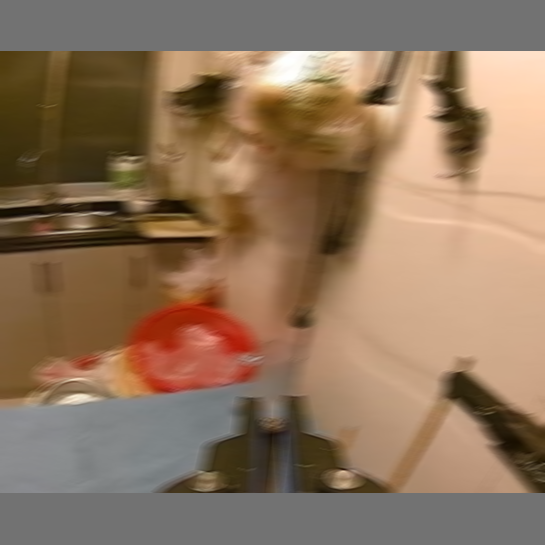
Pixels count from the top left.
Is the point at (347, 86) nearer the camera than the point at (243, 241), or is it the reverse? the point at (347, 86)
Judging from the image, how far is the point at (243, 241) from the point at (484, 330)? 91.3 centimetres
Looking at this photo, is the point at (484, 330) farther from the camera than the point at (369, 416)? no
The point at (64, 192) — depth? 179.6 centimetres
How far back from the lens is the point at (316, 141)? 62.5 centimetres
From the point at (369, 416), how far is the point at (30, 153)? 202.4 centimetres
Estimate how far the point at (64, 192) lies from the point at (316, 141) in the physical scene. 169.3 centimetres
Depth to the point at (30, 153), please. 165.9 centimetres
